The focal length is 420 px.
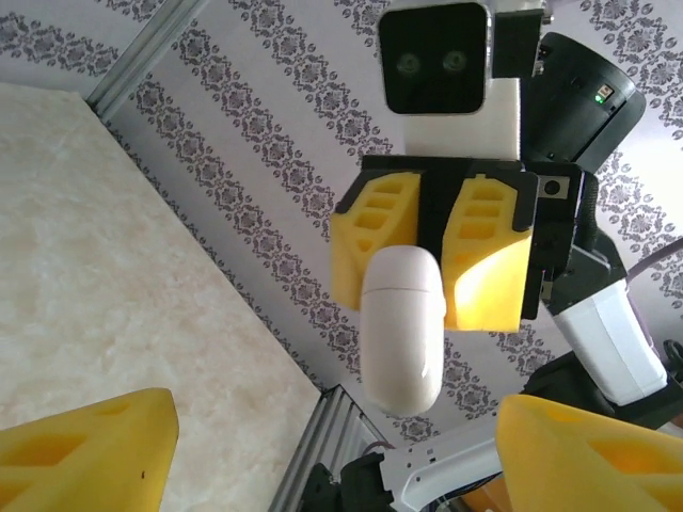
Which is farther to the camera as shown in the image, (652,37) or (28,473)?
(652,37)

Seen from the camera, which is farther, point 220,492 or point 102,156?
point 102,156

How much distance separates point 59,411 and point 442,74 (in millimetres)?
450

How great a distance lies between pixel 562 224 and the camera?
7.22 inches

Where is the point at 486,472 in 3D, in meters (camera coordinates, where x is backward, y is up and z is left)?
(-0.458, -0.234, -0.167)

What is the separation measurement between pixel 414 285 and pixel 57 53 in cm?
79.3

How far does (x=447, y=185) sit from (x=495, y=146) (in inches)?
1.09

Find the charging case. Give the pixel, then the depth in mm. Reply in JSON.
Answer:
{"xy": [404, 332], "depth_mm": 101}

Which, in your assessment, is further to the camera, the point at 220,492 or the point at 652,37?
the point at 652,37

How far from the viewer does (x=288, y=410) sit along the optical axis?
2.231 feet

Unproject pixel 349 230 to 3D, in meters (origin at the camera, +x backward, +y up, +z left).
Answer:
(-0.144, 0.010, -0.005)

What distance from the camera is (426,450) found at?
49.4 cm

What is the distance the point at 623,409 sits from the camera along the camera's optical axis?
397 millimetres

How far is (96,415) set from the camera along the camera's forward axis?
0.253ft

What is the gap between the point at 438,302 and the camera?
107 mm

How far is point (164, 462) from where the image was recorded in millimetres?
91

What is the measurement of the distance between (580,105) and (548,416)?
199mm

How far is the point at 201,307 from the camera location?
0.663 m
